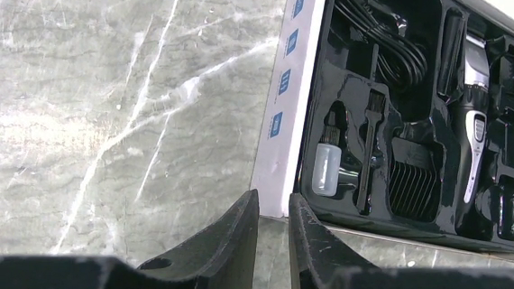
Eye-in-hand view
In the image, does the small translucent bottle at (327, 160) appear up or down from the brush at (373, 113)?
Down.
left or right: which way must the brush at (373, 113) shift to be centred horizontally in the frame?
Left.
